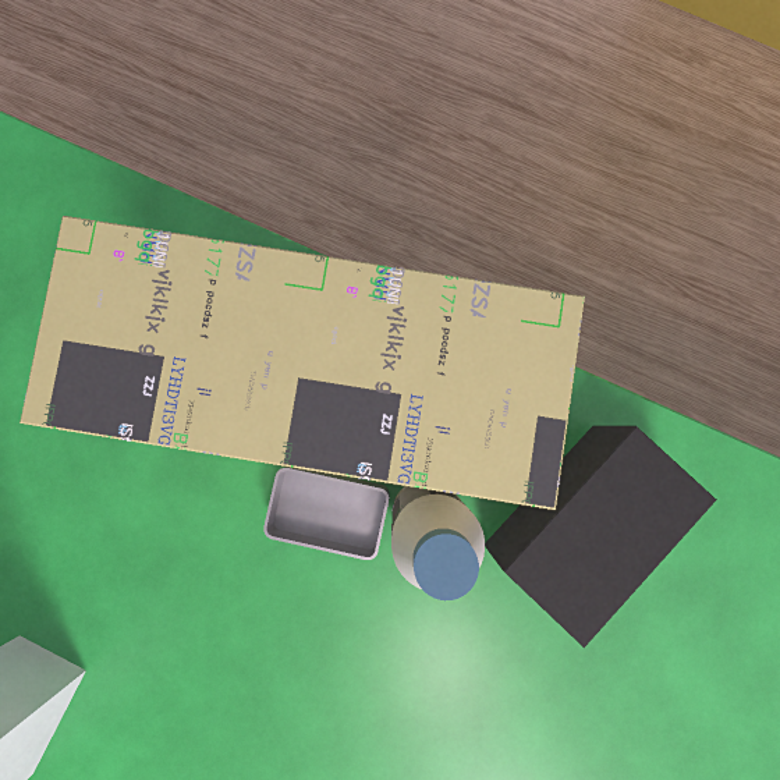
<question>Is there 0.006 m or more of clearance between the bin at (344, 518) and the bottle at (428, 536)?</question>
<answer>No</answer>
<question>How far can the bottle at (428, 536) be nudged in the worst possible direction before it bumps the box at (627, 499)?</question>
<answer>0.022 m</answer>
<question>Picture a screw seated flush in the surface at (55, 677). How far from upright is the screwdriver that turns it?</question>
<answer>90 degrees</answer>
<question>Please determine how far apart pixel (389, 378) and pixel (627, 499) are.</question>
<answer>0.185 m</answer>
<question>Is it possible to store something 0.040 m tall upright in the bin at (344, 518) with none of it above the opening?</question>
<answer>No</answer>
